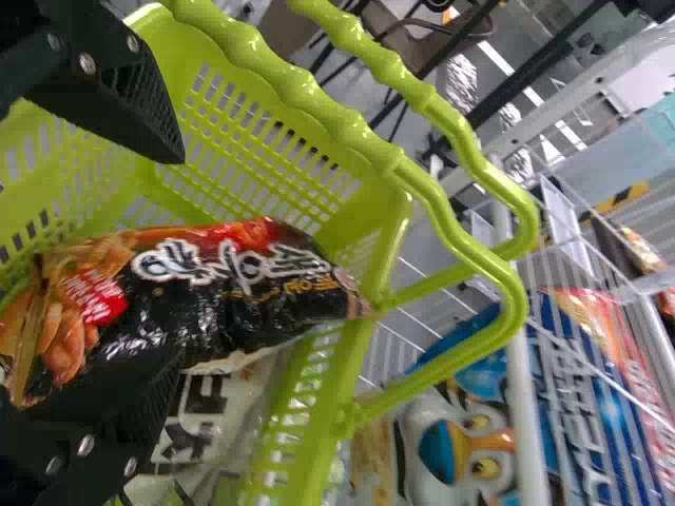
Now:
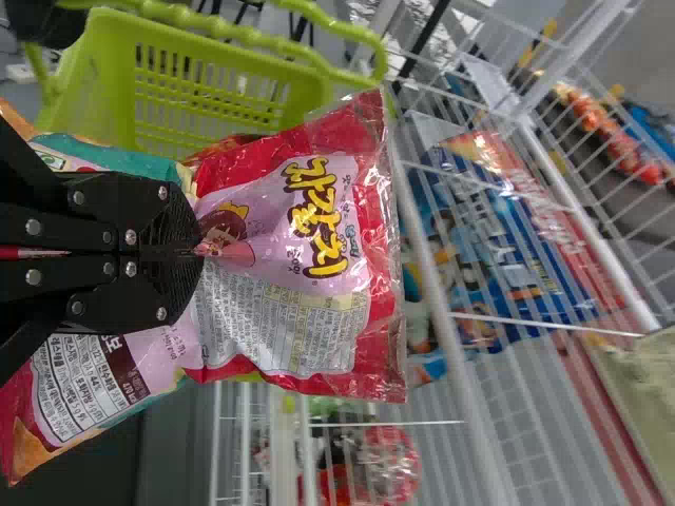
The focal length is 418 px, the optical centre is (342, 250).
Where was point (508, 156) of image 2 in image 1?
[626, 339]
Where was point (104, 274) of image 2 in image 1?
on the gripper
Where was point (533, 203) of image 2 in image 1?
[648, 420]
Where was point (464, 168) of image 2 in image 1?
[570, 334]
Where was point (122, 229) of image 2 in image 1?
moved
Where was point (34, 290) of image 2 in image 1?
on the gripper
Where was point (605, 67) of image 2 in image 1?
out of view
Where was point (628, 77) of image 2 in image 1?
out of view
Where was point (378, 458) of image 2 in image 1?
out of view
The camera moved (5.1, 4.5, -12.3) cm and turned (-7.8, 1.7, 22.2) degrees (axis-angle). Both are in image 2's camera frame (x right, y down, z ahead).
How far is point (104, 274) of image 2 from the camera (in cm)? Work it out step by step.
In image 1: it moves with the camera, so can't triangulate
Estimated depth ≈ 11.5 cm
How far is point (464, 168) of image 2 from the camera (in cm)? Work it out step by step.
In image 1: (570, 334)
Lens distortion: small
Without the rotation = (570, 334) rotated by (7.8, -1.7, -22.2) degrees = (557, 189)
Shift in x = 557 - 464 = 93 px
Pixels from centre = 557 - 342 = 215 px
Depth = (focal length × move right - pixels from centre × move ahead) / shift = (418 × 5.1 - 215 × (-12.3)) / 93 = (2131.8 - (-2644.5)) / 93 = 4776.3 / 93 = 51.4 cm
